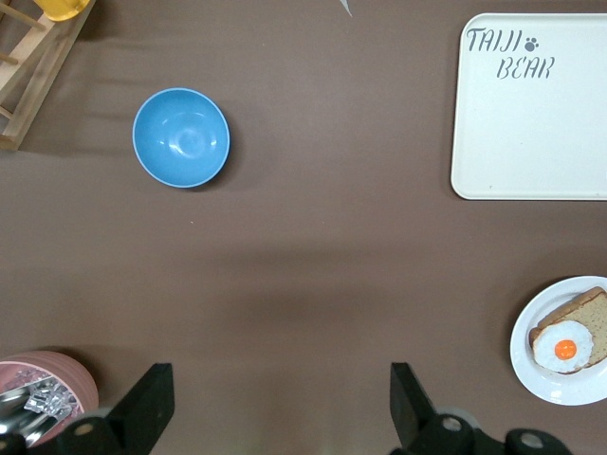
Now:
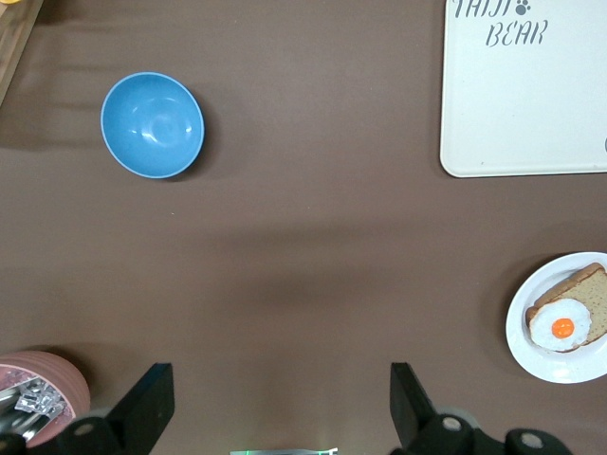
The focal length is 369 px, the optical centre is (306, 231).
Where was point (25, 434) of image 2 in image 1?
[30, 436]
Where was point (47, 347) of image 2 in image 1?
[59, 348]
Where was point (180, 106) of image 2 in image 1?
[207, 121]
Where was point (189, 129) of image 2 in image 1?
[214, 142]
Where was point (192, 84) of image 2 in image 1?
[219, 101]
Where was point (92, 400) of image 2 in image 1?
[100, 402]
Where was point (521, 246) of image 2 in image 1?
[526, 268]
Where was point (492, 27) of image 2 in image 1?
[503, 61]
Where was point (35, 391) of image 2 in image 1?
[44, 391]
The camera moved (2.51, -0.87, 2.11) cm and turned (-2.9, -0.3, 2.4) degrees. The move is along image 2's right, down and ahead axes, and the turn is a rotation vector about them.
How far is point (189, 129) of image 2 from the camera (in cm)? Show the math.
Match in image 1: (214, 142)
Lens distortion: small
Corrected for the turn = (214, 142) rotated by (2.9, 0.3, -2.4) degrees = (211, 126)
Disparity in x = 211 − 189 = 22 px
Pixels from centre = 211 − 306 = -95 px
Depth = (focal length × move right − pixels from centre × move ahead) ÷ disparity = (369 × 2.51 − (-95) × 2.11) ÷ 22 = (926.19 − (-200.45)) ÷ 22 = 1126.64 ÷ 22 = 51.2 cm
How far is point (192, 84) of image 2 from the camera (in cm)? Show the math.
Match in image 1: (219, 101)
Lens distortion: small
Corrected for the turn = (219, 101) rotated by (2.9, 0.3, -2.4) degrees = (214, 84)
Disparity in x = 214 − 192 = 22 px
Pixels from centre = 214 − 306 = -92 px
Depth = (focal length × move right − pixels from centre × move ahead) ÷ disparity = (369 × 2.51 − (-92) × 2.11) ÷ 22 = (926.19 − (-194.12)) ÷ 22 = 1120.31 ÷ 22 = 50.9 cm
